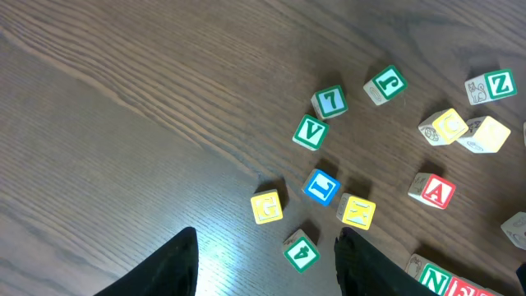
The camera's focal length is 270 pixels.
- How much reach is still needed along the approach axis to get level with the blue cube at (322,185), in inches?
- 6.8 inches
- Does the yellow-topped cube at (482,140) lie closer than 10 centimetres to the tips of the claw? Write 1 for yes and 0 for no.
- 0
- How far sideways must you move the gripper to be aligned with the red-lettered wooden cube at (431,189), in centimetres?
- 18.1 centimetres right
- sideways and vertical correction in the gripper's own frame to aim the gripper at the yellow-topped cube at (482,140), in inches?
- 9.3 inches right; 1.8 inches down
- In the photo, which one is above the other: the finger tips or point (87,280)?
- the finger tips
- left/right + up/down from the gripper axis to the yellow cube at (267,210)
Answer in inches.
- 0.1 inches right; 4.6 inches down
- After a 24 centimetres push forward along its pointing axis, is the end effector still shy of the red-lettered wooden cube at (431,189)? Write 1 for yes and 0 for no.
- 0
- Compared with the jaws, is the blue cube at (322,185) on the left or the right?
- right
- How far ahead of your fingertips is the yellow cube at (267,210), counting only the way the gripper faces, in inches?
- 6.3 inches
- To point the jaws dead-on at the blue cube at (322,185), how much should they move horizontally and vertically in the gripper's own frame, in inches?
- 2.5 inches right; 3.6 inches down
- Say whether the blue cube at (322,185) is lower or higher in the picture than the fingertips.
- higher
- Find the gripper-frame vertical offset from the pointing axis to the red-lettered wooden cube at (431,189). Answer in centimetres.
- 9.4 centimetres down
